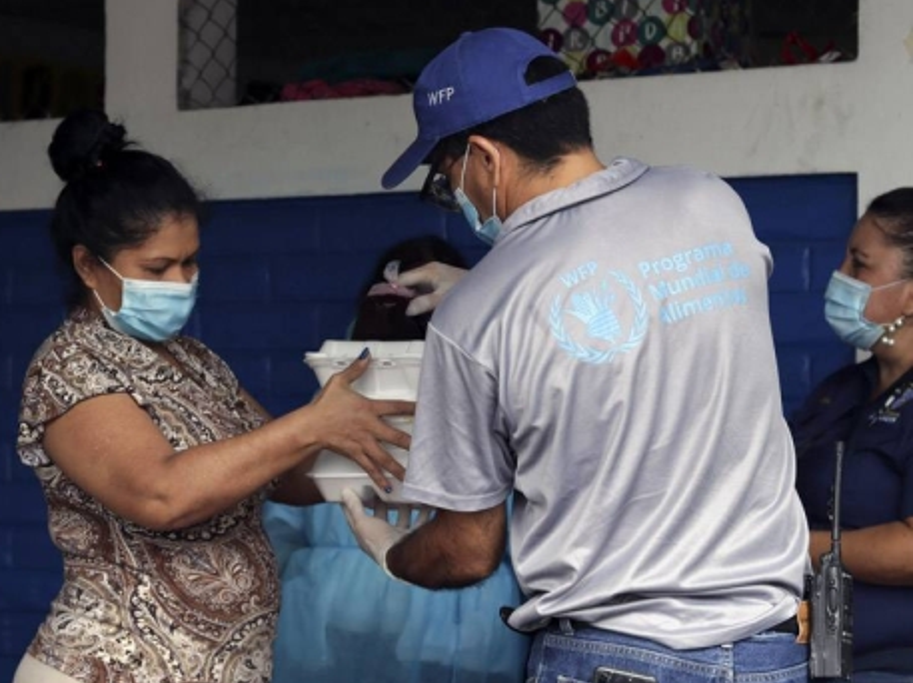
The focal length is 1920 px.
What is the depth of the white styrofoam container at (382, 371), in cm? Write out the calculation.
Opposite edges: (304, 361), (421, 361)
Actual size ≈ 19.2 cm
Size in the image = 421 − 304 = 117 px
Depth = focal length × actual size ÷ size in the image = 1920 × 19.2 ÷ 117 = 315.1 cm
